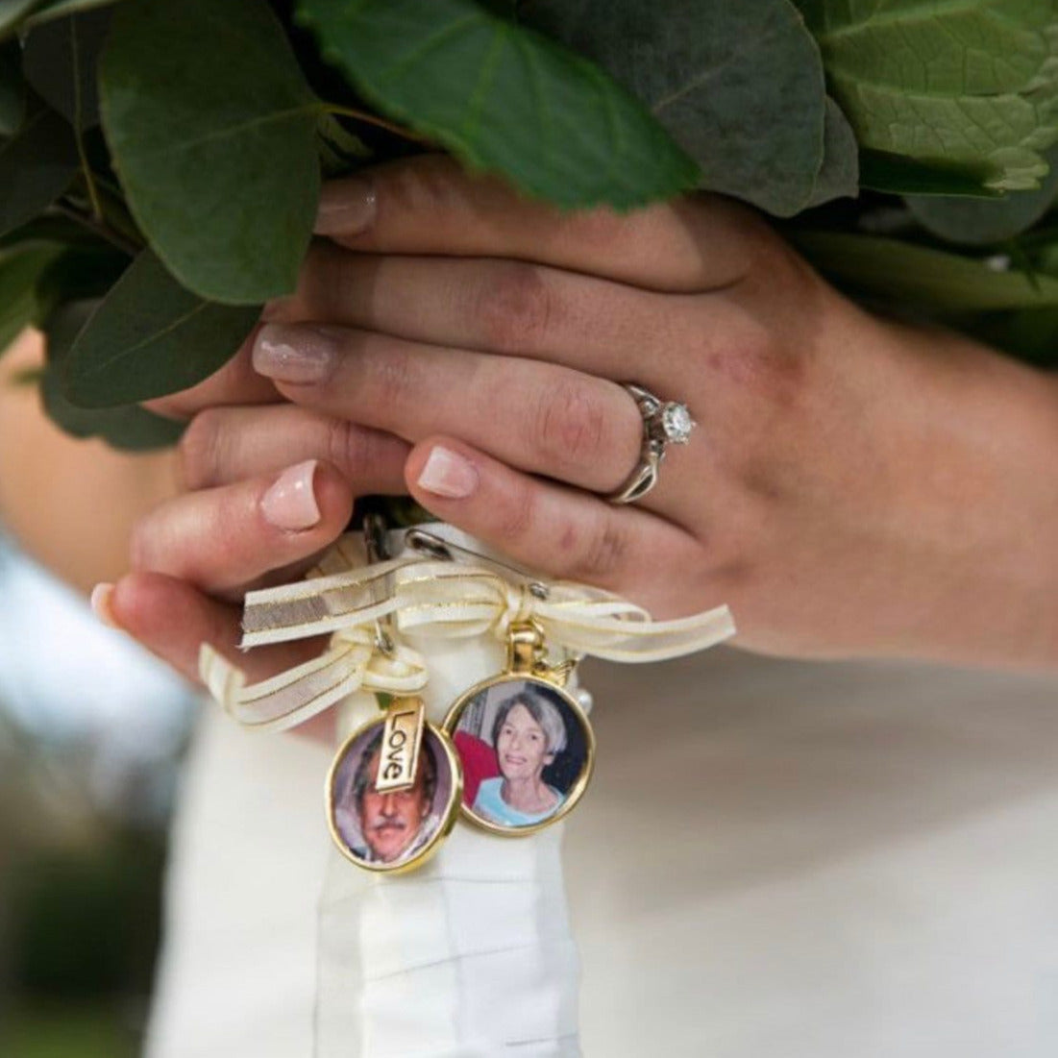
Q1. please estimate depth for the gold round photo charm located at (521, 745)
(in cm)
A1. 40cm

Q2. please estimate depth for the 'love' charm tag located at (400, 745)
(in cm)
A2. 40cm

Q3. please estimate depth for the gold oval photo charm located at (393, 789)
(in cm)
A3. 39cm

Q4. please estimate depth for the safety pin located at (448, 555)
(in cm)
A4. 42cm

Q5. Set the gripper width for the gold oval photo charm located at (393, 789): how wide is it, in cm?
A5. 2cm

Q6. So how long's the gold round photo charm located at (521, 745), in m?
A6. 0.04m

